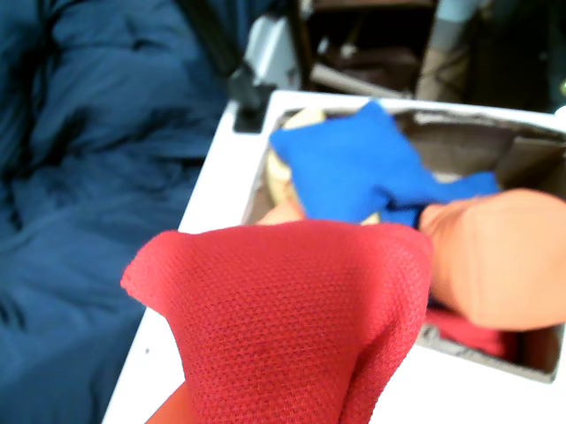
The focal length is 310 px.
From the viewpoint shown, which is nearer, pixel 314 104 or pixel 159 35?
pixel 314 104

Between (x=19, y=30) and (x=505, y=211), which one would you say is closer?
(x=505, y=211)

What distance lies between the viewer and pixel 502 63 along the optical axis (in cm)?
52.0

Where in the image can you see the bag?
(283,322)

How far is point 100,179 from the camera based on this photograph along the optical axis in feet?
1.392

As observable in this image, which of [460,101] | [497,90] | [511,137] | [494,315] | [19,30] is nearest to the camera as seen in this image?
[494,315]

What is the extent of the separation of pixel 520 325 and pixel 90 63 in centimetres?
55.1

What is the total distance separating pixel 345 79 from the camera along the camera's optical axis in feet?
2.332

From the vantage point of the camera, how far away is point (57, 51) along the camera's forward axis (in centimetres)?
45.3

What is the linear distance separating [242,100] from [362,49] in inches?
19.60

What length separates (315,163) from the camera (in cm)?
18.7

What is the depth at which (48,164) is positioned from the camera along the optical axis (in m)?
0.448

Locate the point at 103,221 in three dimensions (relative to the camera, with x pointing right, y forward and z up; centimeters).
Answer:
(-23.1, 40.1, -0.6)

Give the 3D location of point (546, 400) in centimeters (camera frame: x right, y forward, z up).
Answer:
(19.5, 21.8, -13.5)

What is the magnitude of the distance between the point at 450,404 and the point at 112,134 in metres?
0.481

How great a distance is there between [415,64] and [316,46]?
0.711 ft

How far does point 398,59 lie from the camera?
0.636 metres

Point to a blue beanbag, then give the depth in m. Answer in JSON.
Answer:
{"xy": [354, 169], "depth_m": 0.181}

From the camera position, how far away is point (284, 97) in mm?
327
